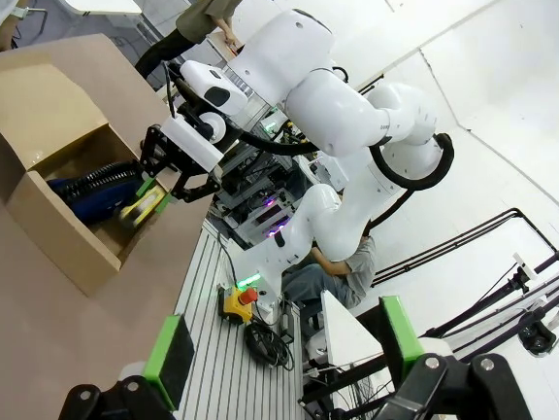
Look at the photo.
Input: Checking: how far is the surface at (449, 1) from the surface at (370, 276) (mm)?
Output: 3456 mm.
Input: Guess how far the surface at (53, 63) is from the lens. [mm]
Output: 610 mm.
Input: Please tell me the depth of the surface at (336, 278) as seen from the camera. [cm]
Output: 241.7 cm.
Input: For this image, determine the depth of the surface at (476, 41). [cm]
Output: 365.4 cm.
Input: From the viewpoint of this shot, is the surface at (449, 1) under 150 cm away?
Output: No.
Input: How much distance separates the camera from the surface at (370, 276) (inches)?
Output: 97.3 in.
